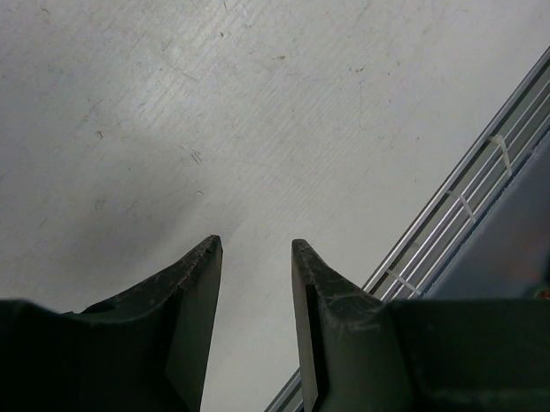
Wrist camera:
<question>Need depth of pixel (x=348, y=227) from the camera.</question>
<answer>265 mm</answer>
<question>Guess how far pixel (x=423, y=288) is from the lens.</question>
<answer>383 mm</answer>
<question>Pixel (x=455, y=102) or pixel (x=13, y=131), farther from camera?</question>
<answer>pixel (x=455, y=102)</answer>
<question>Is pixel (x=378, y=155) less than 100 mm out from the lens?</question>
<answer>no</answer>
